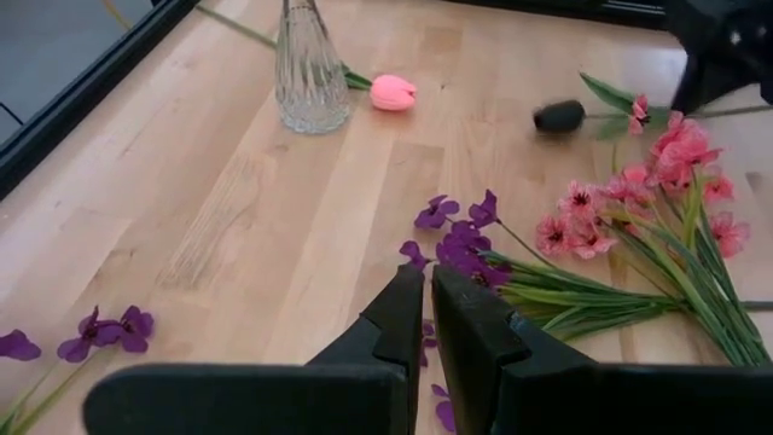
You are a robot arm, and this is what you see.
1. How far is the fingertip position from the dark bud located at column 558, row 115? (Unit: centimeters)
31.2 cm
